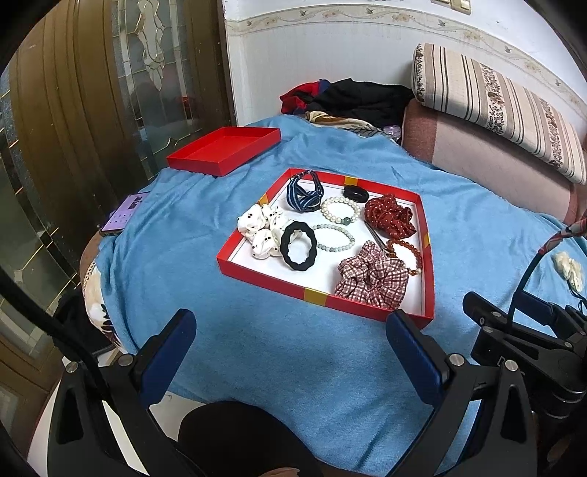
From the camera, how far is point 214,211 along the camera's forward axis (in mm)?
375

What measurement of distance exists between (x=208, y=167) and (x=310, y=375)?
1.465 ft

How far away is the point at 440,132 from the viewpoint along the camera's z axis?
1.664 feet

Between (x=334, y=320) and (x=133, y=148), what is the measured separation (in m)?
0.891

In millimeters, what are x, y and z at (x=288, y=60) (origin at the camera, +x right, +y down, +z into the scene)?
(-17, -862, 785)

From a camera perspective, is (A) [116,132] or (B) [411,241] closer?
(B) [411,241]

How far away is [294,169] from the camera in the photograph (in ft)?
1.414

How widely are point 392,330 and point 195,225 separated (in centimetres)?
33.7

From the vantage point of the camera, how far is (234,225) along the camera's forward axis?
347mm

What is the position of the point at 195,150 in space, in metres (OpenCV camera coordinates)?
(-0.290, -0.287, 0.590)

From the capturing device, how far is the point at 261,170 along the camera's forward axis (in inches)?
18.31

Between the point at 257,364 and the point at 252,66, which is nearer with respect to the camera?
the point at 257,364

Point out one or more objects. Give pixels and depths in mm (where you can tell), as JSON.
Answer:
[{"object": "striped cushion", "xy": [495, 106]}, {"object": "red tray", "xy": [427, 289], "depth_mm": 242}, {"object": "red lid", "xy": [223, 148], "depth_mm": 582}, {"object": "phone", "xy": [124, 215], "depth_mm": 378}, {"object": "cream flower hair tie", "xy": [568, 267]}, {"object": "dark red scrunchie", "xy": [390, 215], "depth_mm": 305}]

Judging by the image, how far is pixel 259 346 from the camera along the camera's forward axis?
215 mm

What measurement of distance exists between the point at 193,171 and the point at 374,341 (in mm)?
518

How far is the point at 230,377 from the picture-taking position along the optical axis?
0.194 m

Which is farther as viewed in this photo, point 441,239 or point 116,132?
point 116,132

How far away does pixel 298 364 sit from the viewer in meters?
0.199
